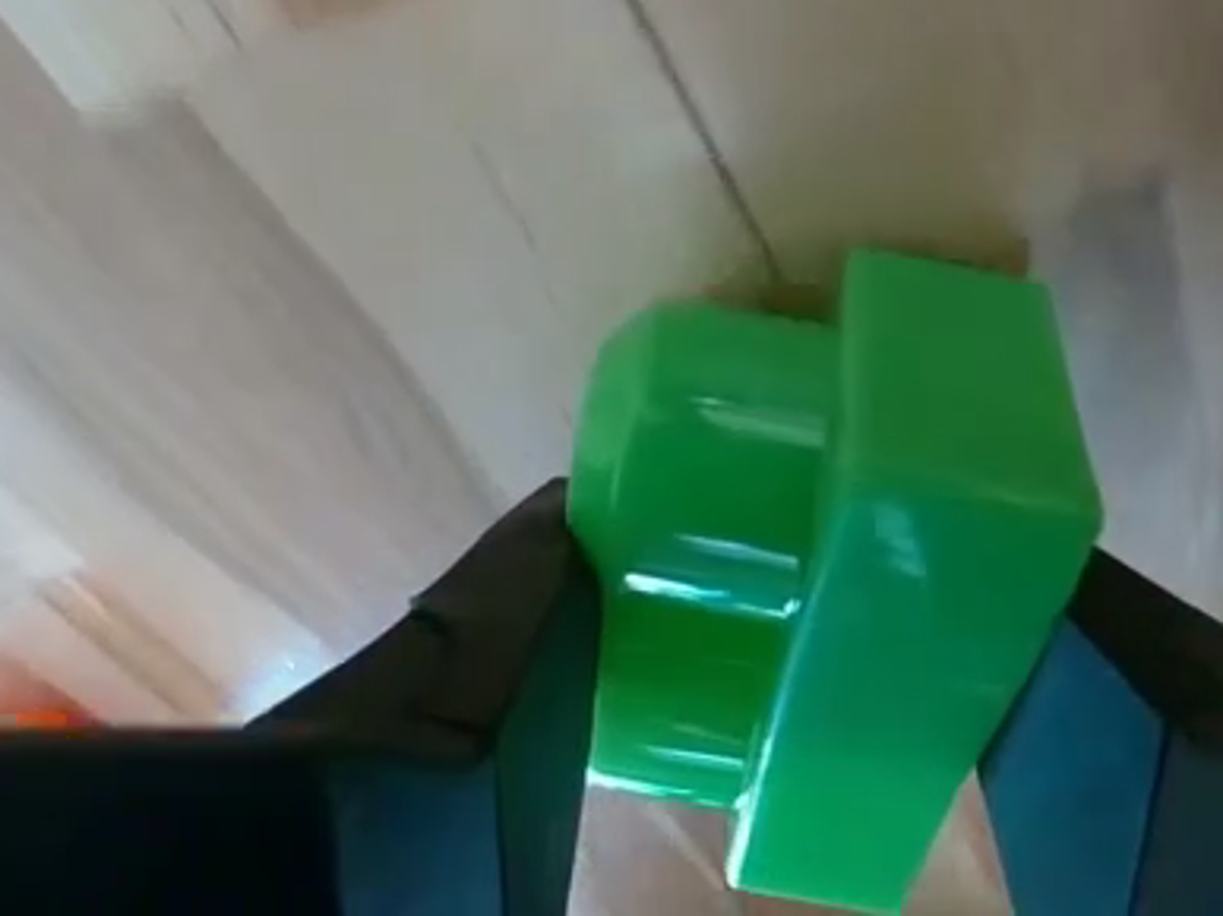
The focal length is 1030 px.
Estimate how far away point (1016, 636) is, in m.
0.079
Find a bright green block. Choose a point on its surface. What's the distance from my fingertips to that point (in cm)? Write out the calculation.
Where the fingertips would meet: at (775, 535), depth ≈ 11.0 cm
Bright green block: at (839, 503), depth ≈ 7.3 cm
Ahead = object depth - fingertip depth = 7.3 - 11.0 = -3.7 cm
Right of the fingertips ≈ 0.1 cm
Down from the fingertips ≈ -0.9 cm
Straight-line distance = √(ahead² + right² + down²) = √((-3.7)² + 0.1² + (-0.9)²) = 3.8 cm
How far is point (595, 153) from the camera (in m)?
0.089
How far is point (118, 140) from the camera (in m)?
0.090
